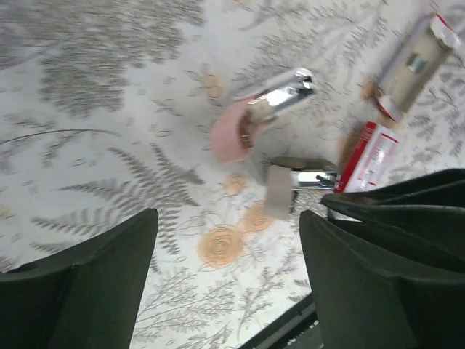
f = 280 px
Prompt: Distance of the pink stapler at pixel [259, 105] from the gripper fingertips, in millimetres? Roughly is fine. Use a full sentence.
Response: The separation between the fingertips and the pink stapler at pixel [259, 105] measures 81 mm.

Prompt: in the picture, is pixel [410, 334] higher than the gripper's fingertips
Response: No.

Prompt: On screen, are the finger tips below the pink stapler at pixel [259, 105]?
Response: Yes.

